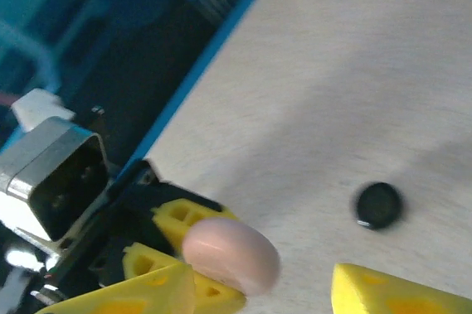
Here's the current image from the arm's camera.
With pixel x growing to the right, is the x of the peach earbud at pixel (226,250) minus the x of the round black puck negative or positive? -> negative
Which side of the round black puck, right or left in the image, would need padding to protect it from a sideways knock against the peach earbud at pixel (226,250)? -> left
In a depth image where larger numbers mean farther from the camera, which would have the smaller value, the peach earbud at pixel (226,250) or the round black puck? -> the peach earbud
